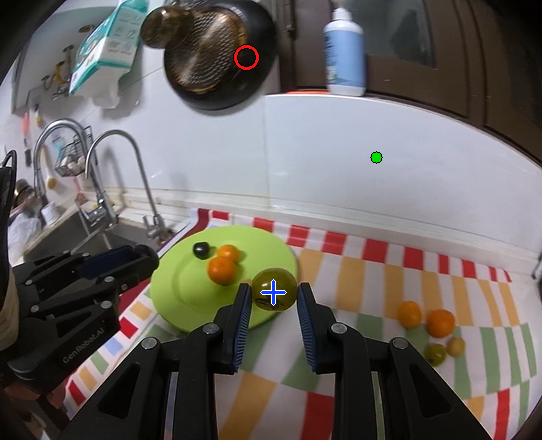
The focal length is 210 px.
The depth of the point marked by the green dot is 0.275 m.
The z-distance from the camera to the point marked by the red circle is 0.213 m.
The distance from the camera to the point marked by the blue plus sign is 0.118 m.
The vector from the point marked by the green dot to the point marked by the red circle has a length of 0.243 m.
